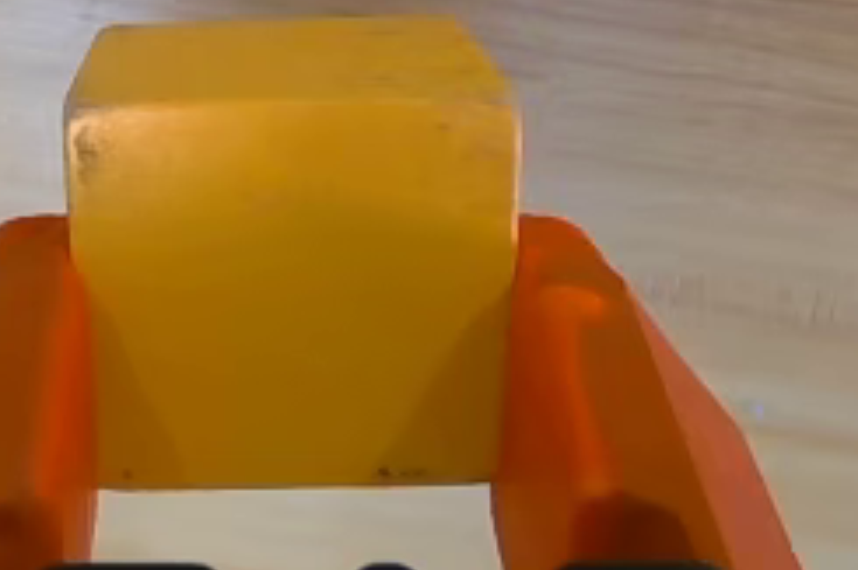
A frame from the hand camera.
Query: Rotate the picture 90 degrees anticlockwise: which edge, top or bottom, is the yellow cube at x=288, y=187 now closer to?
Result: Bottom.
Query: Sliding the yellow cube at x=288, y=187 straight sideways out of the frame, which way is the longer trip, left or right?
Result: Right.
